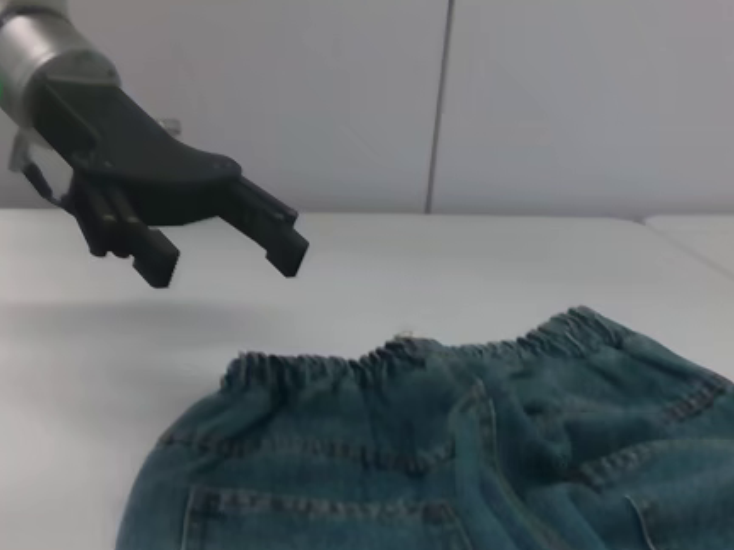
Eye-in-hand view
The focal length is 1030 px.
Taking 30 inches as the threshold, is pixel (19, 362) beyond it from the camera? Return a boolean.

False

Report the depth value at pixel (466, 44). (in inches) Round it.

About 35 inches

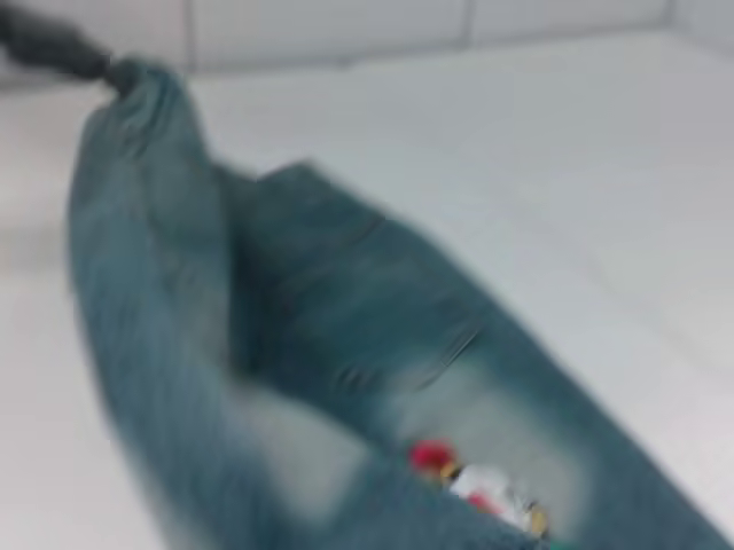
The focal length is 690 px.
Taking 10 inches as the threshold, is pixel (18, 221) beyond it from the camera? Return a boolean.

True

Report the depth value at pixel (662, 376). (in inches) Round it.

About 18 inches

